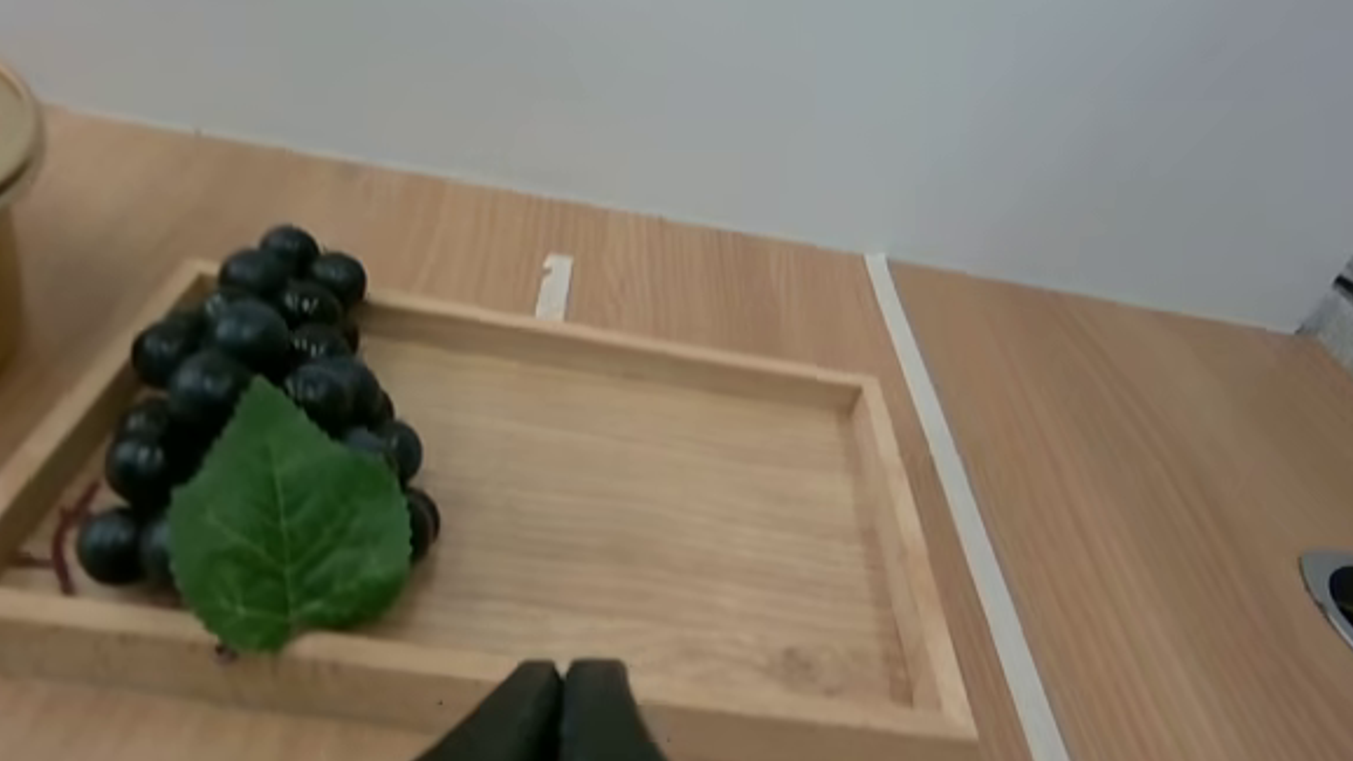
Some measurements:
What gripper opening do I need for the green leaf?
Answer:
54 mm
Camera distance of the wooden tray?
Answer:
298 mm
